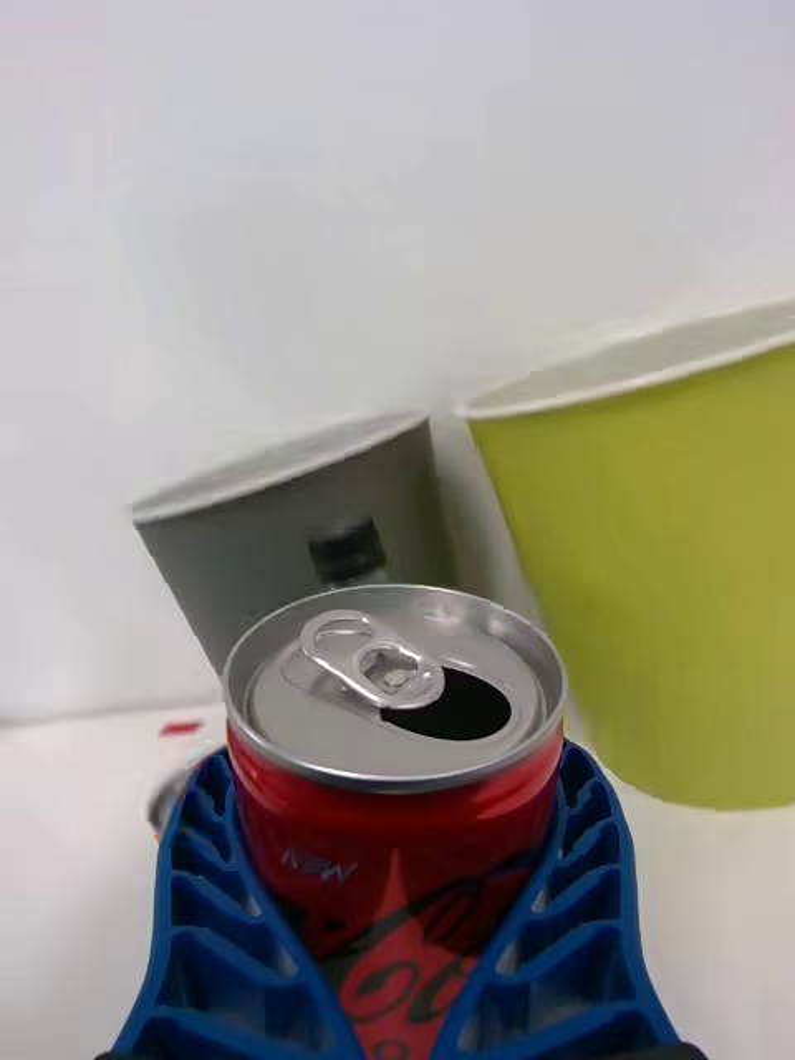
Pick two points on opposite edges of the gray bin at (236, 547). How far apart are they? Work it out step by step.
Real size ≈ 16.9 cm
Edge pixels: (171, 587), (436, 487)
Size in the image = √((436 − 171)² + (587 − 487)²) = 283 px
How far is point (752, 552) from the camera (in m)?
0.278
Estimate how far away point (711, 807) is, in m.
0.334
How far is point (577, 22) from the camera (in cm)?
35.9
